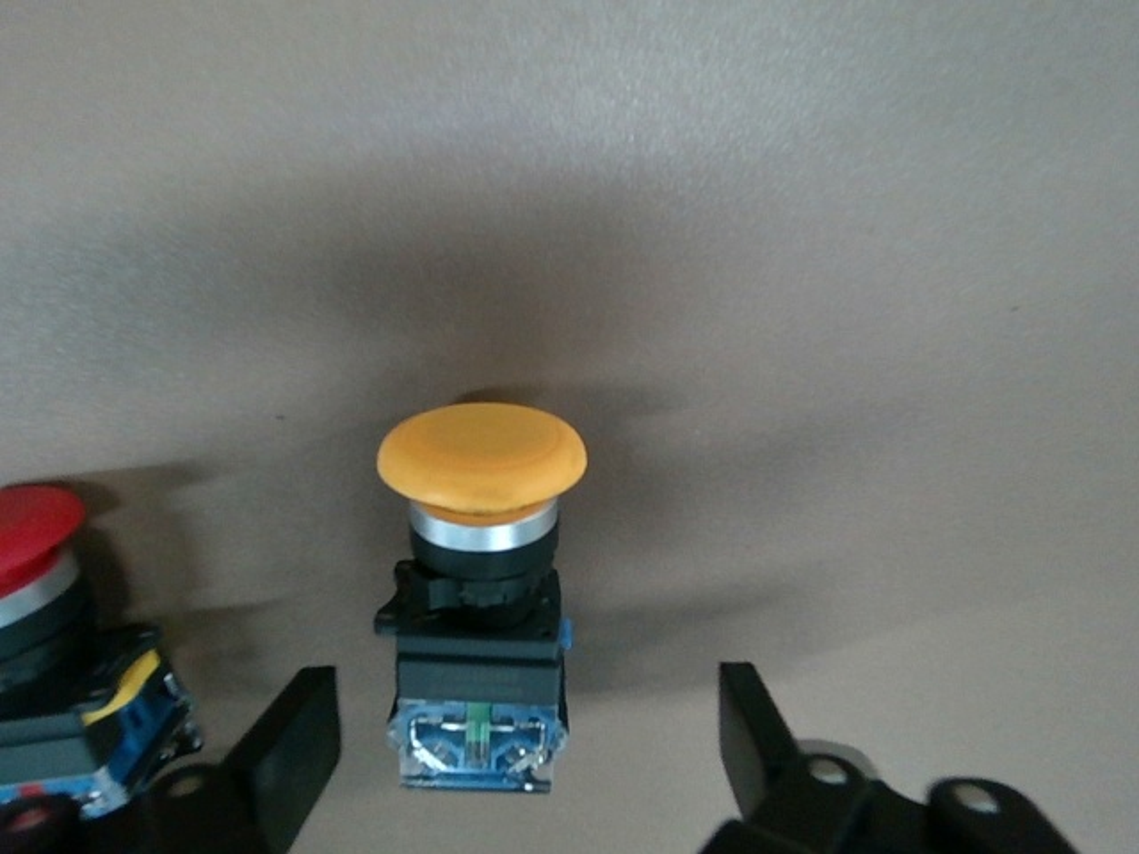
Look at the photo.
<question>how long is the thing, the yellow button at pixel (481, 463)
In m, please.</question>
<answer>The object referred to as the yellow button at pixel (481, 463) is roughly 0.039 metres long.</answer>
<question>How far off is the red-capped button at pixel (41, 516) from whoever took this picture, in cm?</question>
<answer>From where the picture was taken, the red-capped button at pixel (41, 516) is about 13.9 centimetres away.</answer>
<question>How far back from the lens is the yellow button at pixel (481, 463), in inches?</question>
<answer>The distance from the camera to the yellow button at pixel (481, 463) is 5.0 inches.</answer>
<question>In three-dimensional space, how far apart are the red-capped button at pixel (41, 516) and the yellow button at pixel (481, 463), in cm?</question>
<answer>Straight-line distance, the red-capped button at pixel (41, 516) to the yellow button at pixel (481, 463): 9.3 centimetres.</answer>
